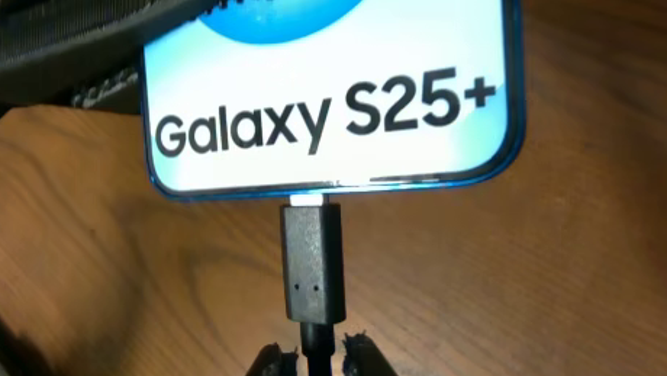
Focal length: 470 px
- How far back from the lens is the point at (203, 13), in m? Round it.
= 0.09
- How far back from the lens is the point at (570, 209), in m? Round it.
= 0.28
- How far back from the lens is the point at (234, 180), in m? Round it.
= 0.09
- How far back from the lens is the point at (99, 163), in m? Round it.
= 0.44
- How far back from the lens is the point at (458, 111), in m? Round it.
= 0.08
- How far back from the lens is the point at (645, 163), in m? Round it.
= 0.27
